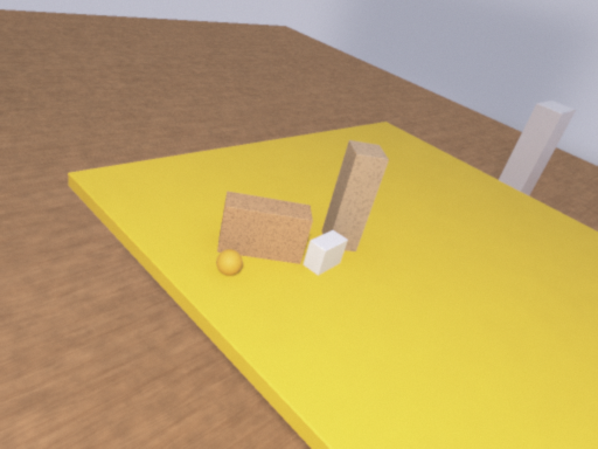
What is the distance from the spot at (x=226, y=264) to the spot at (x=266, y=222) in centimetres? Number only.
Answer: 9.5
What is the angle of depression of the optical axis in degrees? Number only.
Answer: 31
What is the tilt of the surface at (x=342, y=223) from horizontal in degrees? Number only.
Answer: 90
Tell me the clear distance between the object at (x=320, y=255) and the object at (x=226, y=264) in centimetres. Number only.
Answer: 11.3
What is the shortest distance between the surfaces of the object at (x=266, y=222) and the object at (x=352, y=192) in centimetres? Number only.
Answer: 5.4
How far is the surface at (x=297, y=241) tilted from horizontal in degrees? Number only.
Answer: 90
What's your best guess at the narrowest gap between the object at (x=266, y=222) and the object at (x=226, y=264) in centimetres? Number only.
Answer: 2.8
